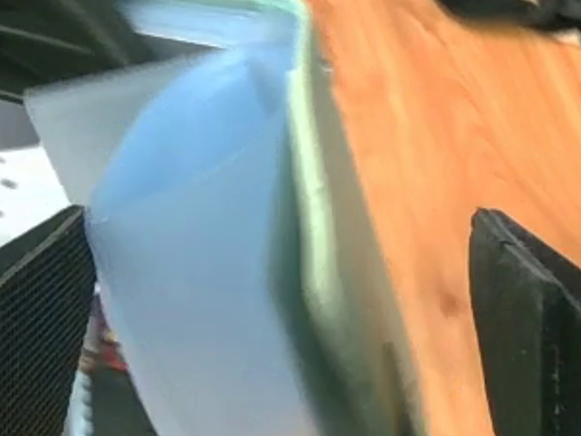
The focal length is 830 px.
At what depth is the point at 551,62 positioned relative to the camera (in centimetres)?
59.8

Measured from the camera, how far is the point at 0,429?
0.342ft

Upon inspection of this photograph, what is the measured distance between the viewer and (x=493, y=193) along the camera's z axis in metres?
0.568

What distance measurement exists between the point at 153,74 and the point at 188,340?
0.224ft

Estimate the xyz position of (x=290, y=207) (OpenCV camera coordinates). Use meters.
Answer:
(0.000, -0.002, 0.150)

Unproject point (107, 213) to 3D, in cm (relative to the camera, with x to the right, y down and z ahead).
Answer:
(-3.0, -0.1, 13.8)

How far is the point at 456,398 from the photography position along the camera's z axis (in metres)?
0.519

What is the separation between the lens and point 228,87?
0.152 m

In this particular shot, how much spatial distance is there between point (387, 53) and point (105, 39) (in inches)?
18.69

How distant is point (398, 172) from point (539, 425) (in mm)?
501

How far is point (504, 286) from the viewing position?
0.377 feet

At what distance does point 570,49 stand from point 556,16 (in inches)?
1.07

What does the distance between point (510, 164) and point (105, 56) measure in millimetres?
427

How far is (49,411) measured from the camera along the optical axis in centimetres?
12.2

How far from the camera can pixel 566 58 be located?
59.6 centimetres

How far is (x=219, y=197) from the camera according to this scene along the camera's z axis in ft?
0.464

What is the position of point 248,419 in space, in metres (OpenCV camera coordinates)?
(-0.007, 0.036, 0.156)
